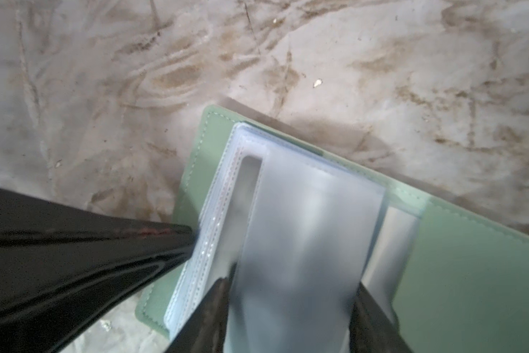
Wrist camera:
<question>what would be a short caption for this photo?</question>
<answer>fingers and a black gripper at a stitched pouch</answer>
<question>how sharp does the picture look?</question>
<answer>it's a bit soft and blurry, especially around the fingers near the bottom.</answer>
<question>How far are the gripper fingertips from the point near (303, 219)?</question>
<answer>30 mm</answer>
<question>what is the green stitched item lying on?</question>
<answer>a mottled, marble-like surface</answer>
